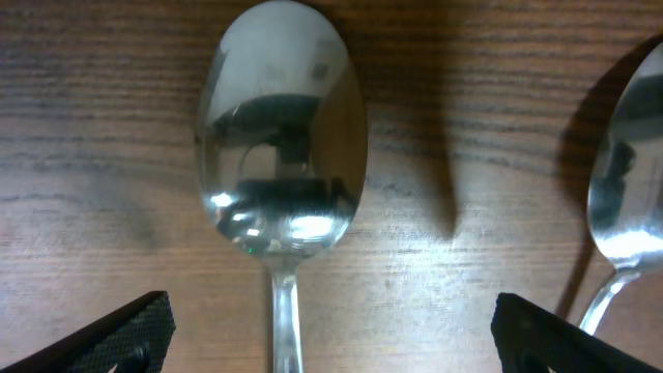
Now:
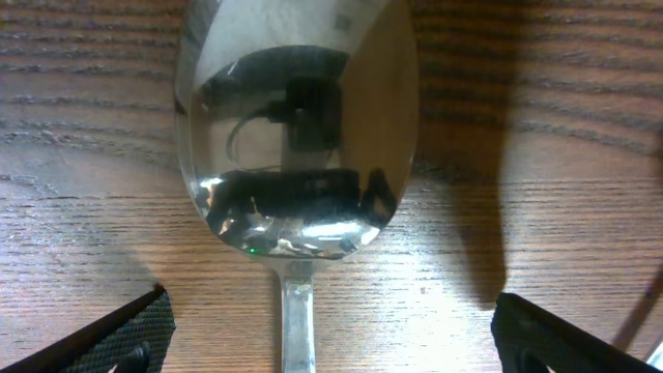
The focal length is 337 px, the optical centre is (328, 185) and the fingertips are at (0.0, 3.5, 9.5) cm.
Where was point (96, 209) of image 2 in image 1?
[127, 219]
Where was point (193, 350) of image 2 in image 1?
[200, 338]
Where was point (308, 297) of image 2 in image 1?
[293, 287]
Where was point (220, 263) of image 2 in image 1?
[223, 262]
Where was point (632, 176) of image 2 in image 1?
[541, 191]
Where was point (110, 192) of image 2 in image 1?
[139, 206]
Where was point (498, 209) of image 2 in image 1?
[441, 217]
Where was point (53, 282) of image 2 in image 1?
[89, 278]
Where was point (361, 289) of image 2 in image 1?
[337, 283]
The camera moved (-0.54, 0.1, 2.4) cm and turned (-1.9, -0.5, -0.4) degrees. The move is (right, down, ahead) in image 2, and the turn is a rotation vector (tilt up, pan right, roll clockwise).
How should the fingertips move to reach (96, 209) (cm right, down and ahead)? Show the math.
Same point in image 1: (127, 219)
Lens distortion: small
Without the rotation = (127, 219) rotated by (1.9, 0.5, 0.4) degrees = (131, 206)
Shift in x = 131 - 96 = 35 px
Pixels from centre = 131 - 328 = -197 px
Depth = (focal length * move right - pixels from centre * move ahead) / shift = (337 * (-0.54) - (-197) * 2.4) / 35 = (-181.98 - (-472.8)) / 35 = 290.82 / 35 = 8.3 cm
Right of the camera = (x - centre x) * depth / focal length = (96 - 328) * 8.3 / 337 = -5.7 cm
Down from the camera = (y - centre y) * depth / focal length = (209 - 185) * 8.3 / 337 = 0.6 cm
Offset = (right, down, depth) - fingertips = (-5.7, 0.6, 8.3) - (0.0, 3.5, 9.5) = (-5.7, -2.9, -1.2) cm
Between the fingers? no
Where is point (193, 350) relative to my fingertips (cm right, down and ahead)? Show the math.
Same point in image 1: (200, 338)
Lens distortion: small
Without the rotation = (200, 338) rotated by (1.9, 0.5, 0.4) degrees = (204, 323)
Shift in y = 323 - 350 = -27 px
Pixels from centre = 323 - 185 = 138 px
Depth = (focal length * move down - pixels from centre * move ahead) / shift = (337 * 0.1 - 138 * 2.4) / (-27) = (33.7 - 331.2) / (-27) = -297.5 / (-27) = 11.0 cm
Right of the camera = (x - centre x) * depth / focal length = (193 - 328) * 11.0 / 337 = -4.4 cm
Down from the camera = (y - centre y) * depth / focal length = (350 - 185) * 11.0 / 337 = 5.4 cm
Offset = (right, down, depth) - fingertips = (-4.4, 5.4, 11.0) - (0.0, 3.5, 9.5) = (-4.4, 1.9, 1.5) cm
Between the fingers? no
